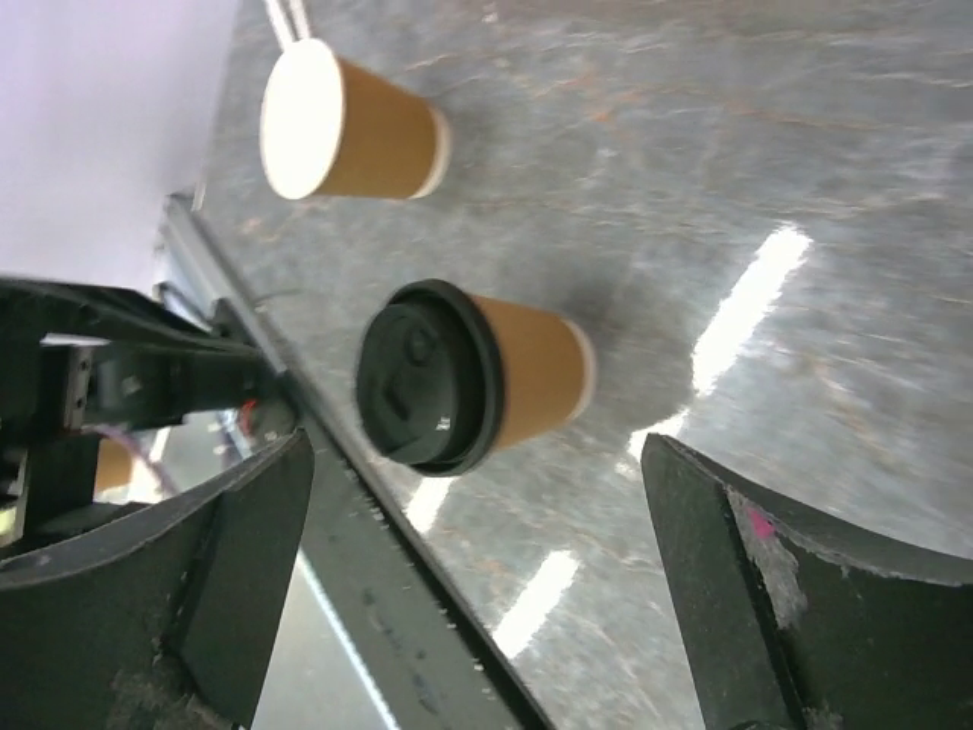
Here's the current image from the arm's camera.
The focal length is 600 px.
Question: how far is the black lid near [431, 373] away from the gripper tips
Answer: 0.102 m

